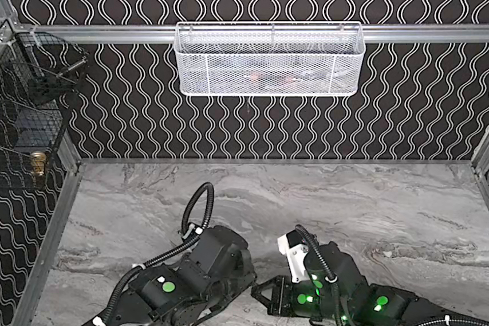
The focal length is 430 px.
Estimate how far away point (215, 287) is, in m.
0.62
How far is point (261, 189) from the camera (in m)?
1.16
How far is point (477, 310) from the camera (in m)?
0.95
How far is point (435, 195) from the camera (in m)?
1.16
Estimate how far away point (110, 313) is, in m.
0.49
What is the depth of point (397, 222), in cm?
110.0
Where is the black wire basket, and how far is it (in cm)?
(8, 130), 94.8 cm
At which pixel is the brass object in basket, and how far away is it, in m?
(38, 157), 0.826 m
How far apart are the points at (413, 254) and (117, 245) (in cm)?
72.3
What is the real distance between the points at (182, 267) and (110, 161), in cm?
75.5
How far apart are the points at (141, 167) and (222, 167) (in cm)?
22.8
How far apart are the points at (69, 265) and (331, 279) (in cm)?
69.2
